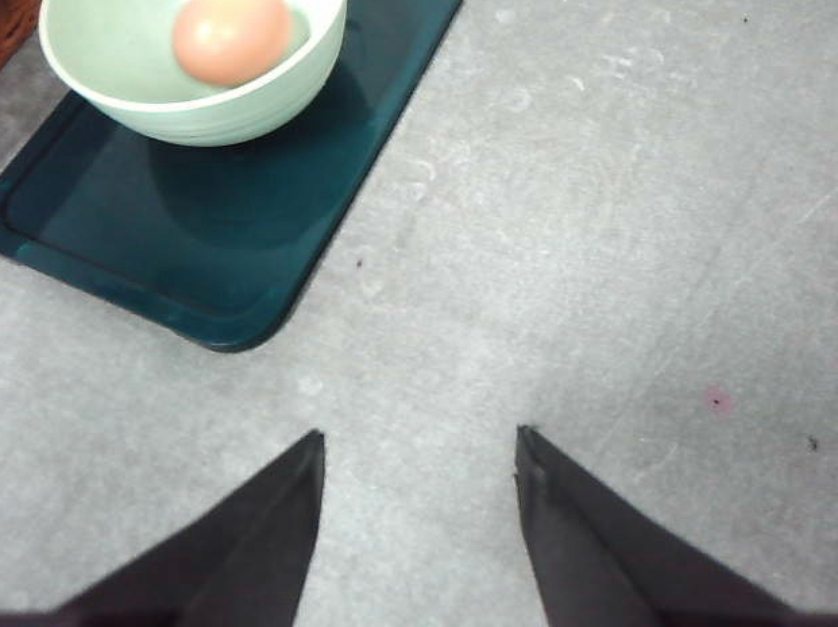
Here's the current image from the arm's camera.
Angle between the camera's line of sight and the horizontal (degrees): 68
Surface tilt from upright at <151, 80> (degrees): 46
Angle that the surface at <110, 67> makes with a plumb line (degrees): 25
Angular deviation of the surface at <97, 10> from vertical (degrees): 17
